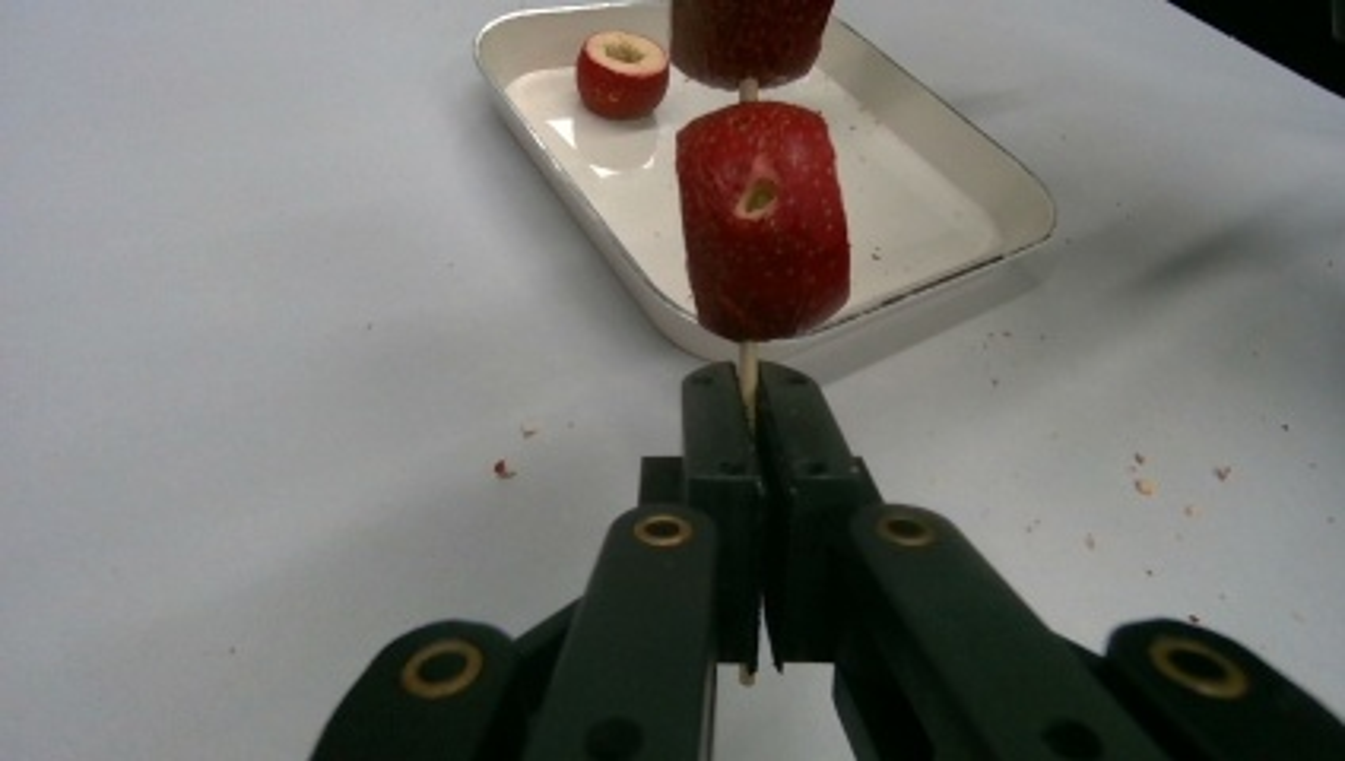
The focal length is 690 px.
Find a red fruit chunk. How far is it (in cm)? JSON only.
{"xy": [759, 185], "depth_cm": 7.8}
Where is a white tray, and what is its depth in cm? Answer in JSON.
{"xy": [950, 210], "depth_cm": 23.2}
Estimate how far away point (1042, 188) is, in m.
0.222
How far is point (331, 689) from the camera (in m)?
0.112
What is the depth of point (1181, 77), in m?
0.364
